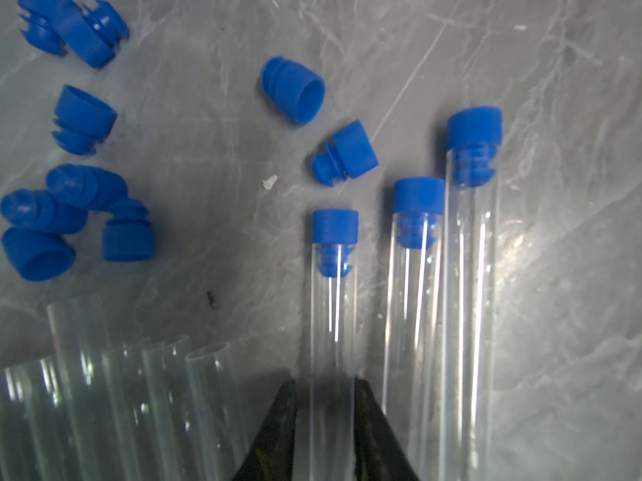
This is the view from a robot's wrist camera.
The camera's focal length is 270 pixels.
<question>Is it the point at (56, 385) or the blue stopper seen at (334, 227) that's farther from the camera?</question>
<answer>point at (56, 385)</answer>
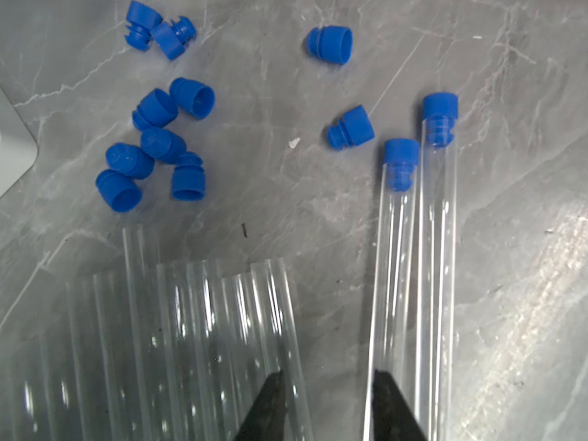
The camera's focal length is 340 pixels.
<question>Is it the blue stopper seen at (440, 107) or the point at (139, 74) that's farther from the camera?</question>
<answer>point at (139, 74)</answer>
